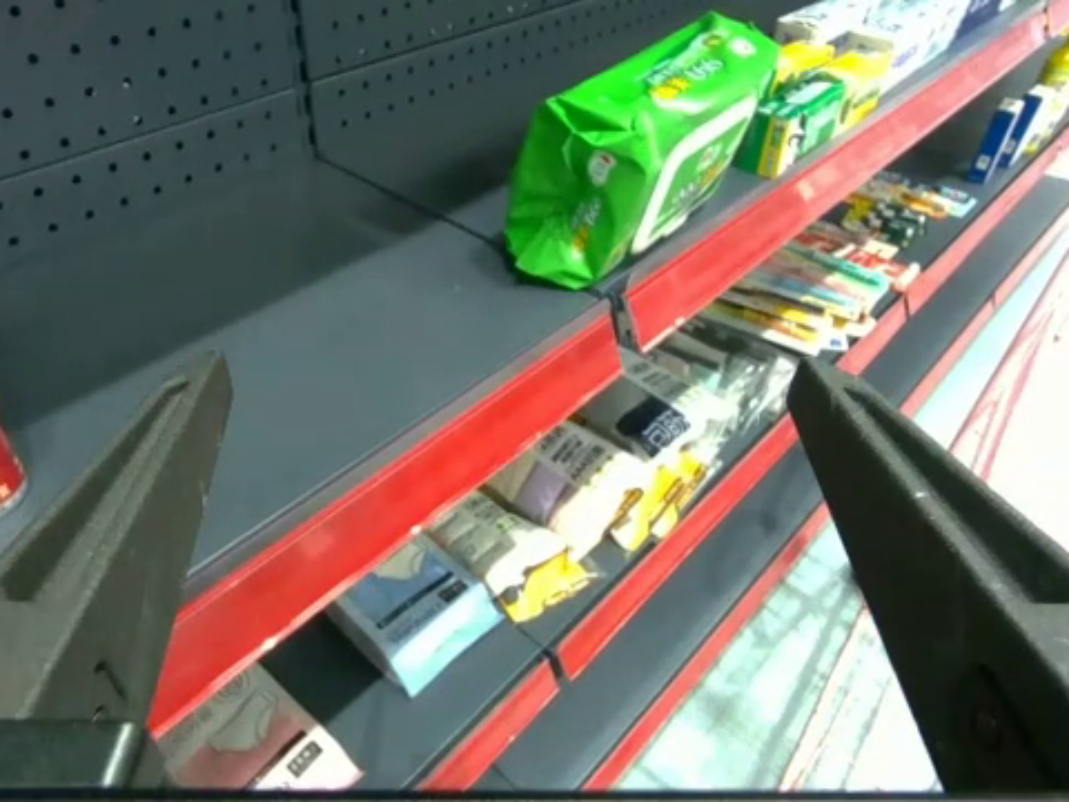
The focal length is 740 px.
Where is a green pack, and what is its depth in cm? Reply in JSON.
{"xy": [640, 145], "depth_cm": 37.3}
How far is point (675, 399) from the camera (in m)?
0.841
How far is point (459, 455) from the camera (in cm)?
38.0
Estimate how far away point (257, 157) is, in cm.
58.7
